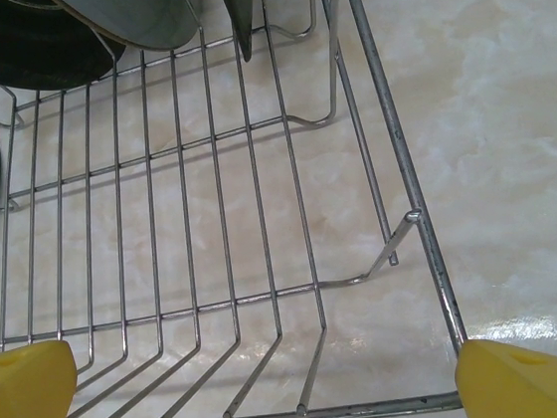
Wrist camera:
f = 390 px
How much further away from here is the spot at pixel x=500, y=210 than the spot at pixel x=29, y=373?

16.3 centimetres

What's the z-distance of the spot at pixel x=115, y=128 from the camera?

32.1 centimetres

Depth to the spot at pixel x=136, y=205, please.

29.8 centimetres

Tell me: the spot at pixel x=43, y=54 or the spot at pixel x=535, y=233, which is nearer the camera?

The spot at pixel x=535, y=233

